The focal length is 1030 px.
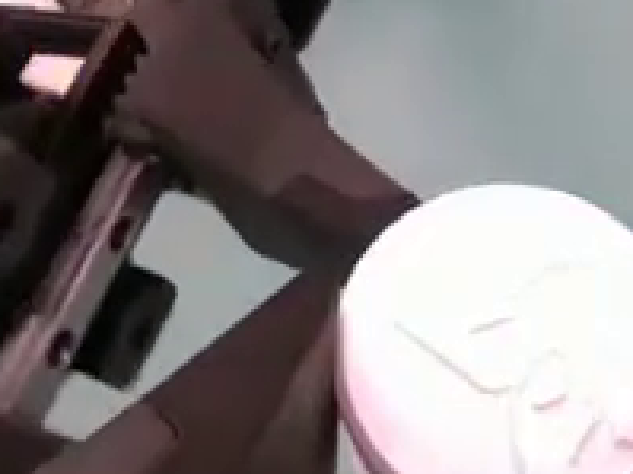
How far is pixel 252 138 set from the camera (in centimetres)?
14.7

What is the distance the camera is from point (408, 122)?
1.501 feet

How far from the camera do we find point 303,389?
0.08m

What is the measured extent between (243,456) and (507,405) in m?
0.03

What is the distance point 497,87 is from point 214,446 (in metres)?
0.39

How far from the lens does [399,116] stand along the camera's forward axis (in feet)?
1.52

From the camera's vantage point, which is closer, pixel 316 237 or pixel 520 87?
pixel 316 237

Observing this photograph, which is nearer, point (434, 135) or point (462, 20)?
point (434, 135)

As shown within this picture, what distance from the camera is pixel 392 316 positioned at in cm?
9.3

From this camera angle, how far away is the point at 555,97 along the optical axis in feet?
1.34

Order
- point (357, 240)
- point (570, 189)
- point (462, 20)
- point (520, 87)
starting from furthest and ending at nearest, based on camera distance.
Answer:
point (462, 20)
point (520, 87)
point (570, 189)
point (357, 240)

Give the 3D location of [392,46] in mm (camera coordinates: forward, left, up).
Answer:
(505, -39, 95)

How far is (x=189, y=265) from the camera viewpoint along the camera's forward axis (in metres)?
0.48

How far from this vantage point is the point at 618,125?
380mm

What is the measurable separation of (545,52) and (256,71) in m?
0.31

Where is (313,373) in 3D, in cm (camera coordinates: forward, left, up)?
(8.6, 0.0, -1.1)

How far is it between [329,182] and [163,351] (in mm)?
313

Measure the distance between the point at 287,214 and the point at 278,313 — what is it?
0.174 ft

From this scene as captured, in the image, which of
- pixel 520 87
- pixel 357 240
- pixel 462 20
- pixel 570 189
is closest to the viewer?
pixel 357 240

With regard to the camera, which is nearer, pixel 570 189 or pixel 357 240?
pixel 357 240

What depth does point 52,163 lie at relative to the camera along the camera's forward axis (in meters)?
0.16

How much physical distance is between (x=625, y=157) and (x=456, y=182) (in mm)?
71

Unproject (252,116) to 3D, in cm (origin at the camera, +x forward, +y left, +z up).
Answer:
(14.8, 0.9, 1.7)
